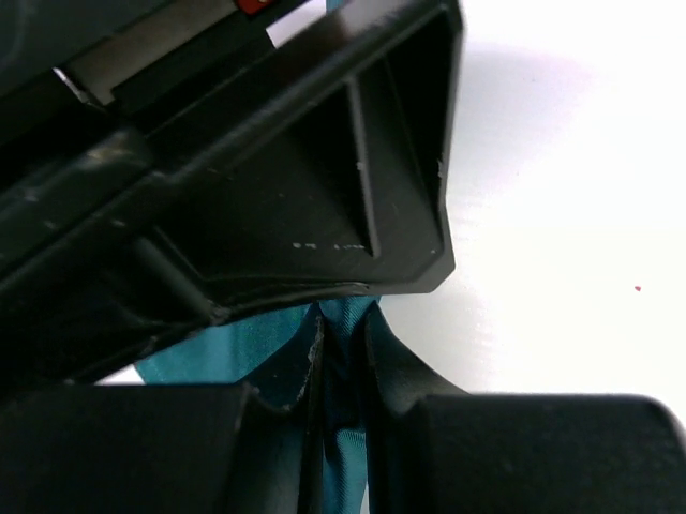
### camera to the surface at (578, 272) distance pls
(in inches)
5.5 inches

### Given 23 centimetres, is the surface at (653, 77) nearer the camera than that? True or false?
true

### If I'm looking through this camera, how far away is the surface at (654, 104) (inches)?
5.4 inches

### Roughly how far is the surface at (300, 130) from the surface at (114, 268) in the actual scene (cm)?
3.5 centimetres

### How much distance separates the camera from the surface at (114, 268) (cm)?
5.7 centimetres

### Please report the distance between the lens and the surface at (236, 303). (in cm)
6.9 centimetres

